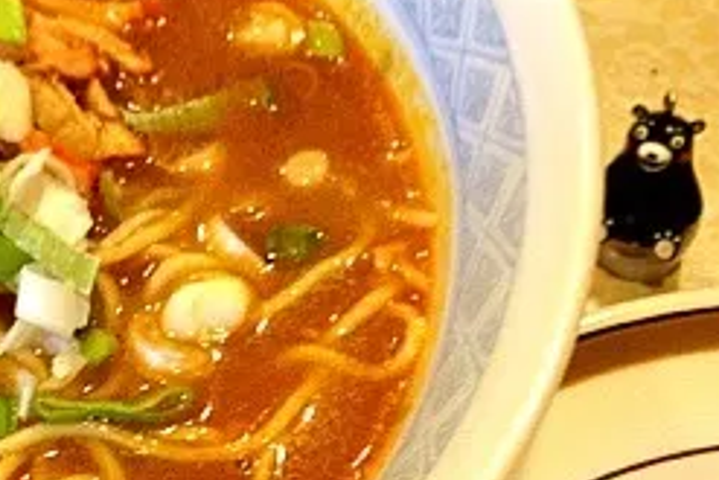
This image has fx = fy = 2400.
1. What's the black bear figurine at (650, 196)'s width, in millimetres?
16
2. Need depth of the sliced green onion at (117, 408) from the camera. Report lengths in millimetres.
360
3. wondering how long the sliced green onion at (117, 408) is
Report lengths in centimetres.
2.4
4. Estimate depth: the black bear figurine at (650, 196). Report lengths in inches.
15.1
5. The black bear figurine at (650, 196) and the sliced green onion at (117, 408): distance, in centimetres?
9.5
